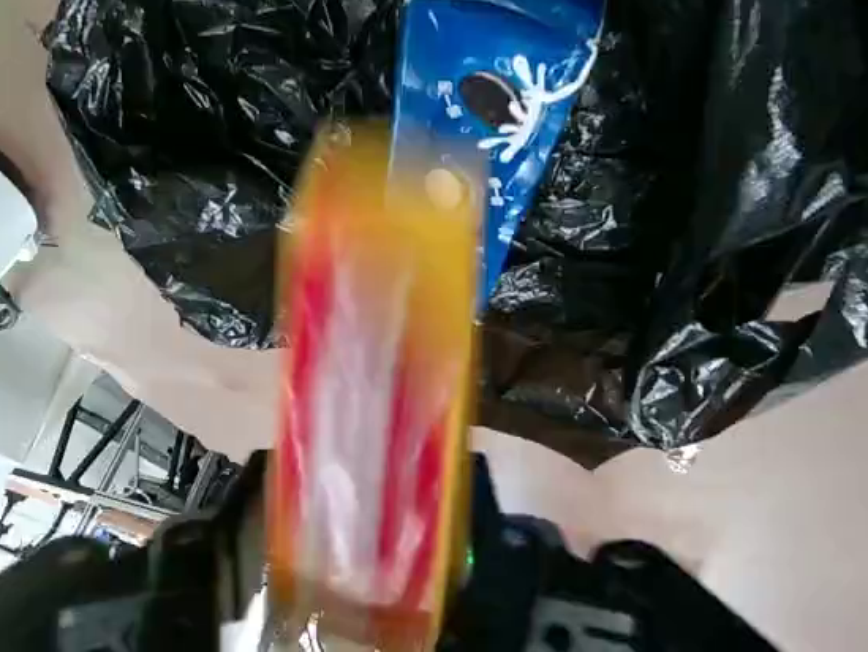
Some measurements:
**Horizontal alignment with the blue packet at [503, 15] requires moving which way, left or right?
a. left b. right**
b.

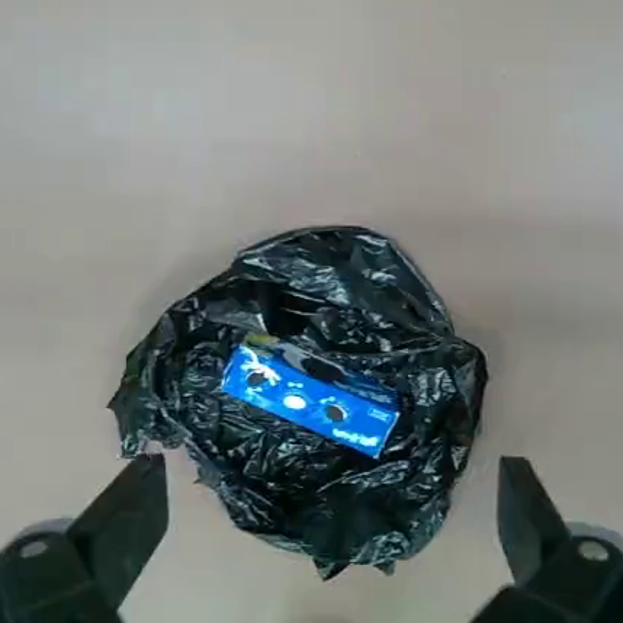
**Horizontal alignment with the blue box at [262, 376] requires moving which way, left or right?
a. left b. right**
a.

